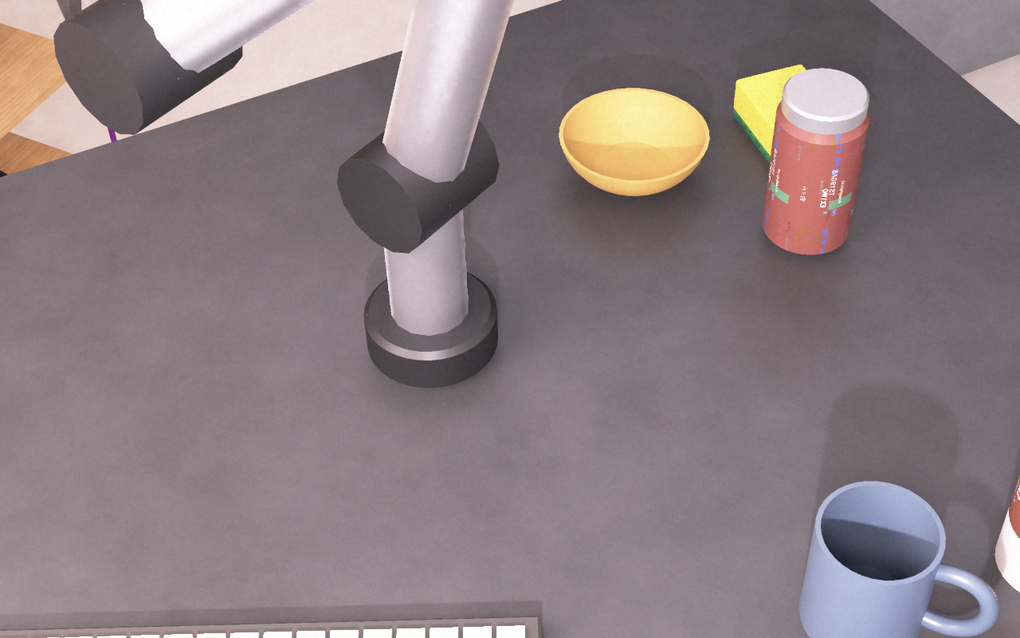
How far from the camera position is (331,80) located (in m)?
1.269

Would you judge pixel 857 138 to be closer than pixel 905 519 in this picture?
No

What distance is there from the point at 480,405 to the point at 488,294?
0.253ft

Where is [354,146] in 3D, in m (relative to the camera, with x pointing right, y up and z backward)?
(-0.122, 0.136, -1.209)

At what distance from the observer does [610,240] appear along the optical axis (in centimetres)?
112.6

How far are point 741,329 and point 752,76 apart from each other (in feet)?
0.806

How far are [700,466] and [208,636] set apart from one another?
0.322 meters

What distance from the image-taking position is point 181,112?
8.313 feet

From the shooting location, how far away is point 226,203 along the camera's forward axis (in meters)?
1.165

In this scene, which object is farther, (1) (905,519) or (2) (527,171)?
(2) (527,171)

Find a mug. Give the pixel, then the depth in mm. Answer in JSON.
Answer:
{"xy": [883, 550], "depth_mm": 901}

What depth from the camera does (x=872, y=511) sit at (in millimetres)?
880

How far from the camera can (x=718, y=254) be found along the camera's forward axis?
3.654 feet

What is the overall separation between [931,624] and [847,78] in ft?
1.251

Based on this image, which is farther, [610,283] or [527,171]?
[527,171]

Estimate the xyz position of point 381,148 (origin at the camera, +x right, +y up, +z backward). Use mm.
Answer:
(-77, 101, -915)

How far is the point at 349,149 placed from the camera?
3.958ft

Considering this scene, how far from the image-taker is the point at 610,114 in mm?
1198
